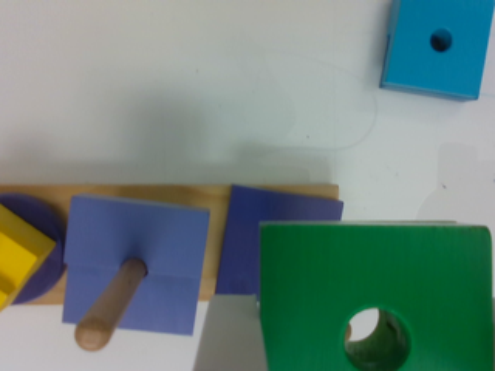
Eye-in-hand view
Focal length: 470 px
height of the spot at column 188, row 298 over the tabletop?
approximately 3.3 inches
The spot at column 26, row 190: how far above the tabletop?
approximately 0.7 inches
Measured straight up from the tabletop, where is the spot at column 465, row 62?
approximately 1.0 inches
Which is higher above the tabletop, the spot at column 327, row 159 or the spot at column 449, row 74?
the spot at column 449, row 74
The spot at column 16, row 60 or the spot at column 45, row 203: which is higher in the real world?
the spot at column 45, row 203
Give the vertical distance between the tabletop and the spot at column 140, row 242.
approximately 3.6 inches
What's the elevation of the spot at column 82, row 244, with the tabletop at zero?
approximately 3.6 inches
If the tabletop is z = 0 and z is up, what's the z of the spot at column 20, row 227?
approximately 2.2 inches
